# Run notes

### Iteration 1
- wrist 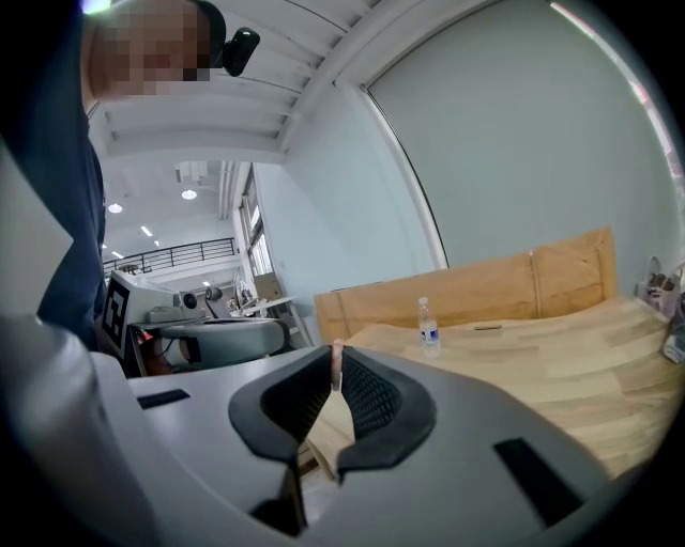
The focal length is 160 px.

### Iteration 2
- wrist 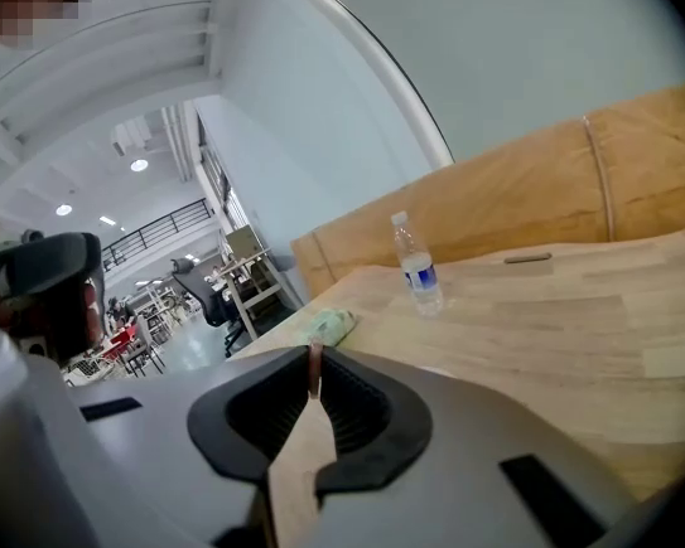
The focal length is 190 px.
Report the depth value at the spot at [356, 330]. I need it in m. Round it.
0.5

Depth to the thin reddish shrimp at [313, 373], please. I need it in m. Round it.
0.1

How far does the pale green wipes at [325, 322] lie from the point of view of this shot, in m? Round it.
0.5

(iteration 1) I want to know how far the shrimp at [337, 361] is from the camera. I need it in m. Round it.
0.1

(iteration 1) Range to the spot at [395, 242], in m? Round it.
0.9

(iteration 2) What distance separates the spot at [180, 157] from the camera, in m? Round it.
4.0

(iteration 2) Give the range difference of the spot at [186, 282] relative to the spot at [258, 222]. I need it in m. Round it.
-0.6

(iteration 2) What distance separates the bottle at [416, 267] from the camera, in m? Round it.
0.4

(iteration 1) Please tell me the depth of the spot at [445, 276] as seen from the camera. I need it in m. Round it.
0.7

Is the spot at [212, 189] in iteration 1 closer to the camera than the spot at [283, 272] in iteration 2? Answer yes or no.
No

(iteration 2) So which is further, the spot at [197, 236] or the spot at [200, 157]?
spot at [197, 236]

